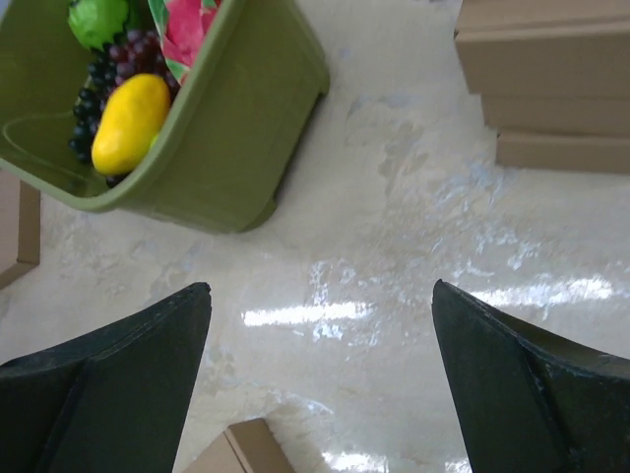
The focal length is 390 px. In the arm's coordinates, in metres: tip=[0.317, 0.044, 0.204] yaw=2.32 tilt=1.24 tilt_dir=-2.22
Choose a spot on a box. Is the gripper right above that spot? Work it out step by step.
Box: at (246, 448)
Spot straight below the gripper: (430, 330)
Error right in the picture ≈ -0.144 m
Error up in the picture ≈ -0.090 m
Picture right, in the arm's axes = (cos(yaw), sin(yaw)) = (cos(2.32), sin(2.32)) = (-0.681, 0.732)
Picture up, in the arm's axes = (-sin(yaw), cos(yaw)) = (-0.732, -0.681)
Move = error right * picture right + error up * picture up = -0.144 * (-0.681, 0.732) + (-0.090) * (-0.732, -0.681) = (0.164, -0.044) m
New position = tip + move = (0.317, 0.044) + (0.164, -0.044) = (0.481, 0.000) m
Distance to move = sqrt(0.164^2 + (-0.044)^2) = 0.170 m
Lined up (within 0.02 m)? 0.170 >= 0.02, so no
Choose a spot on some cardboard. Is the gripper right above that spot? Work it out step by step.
Cardboard: at (536, 48)
Spot straight below the gripper: (430, 330)
Error right in the picture ≈ 0.095 m
Error up in the picture ≈ 0.119 m
Picture right, in the arm's axes = (cos(yaw), sin(yaw)) = (cos(2.32), sin(2.32)) = (-0.681, 0.732)
Picture up, in the arm's axes = (-sin(yaw), cos(yaw)) = (-0.732, -0.681)
Move = error right * picture right + error up * picture up = 0.095 * (-0.681, 0.732) + 0.119 * (-0.732, -0.681) = (-0.152, -0.011) m
New position = tip + move = (0.317, 0.044) + (-0.152, -0.011) = (0.165, 0.033) m
Distance to move = sqrt((-0.152)^2 + (-0.011)^2) = 0.152 m
Lined up (within 0.02 m)? 0.152 >= 0.02, so no
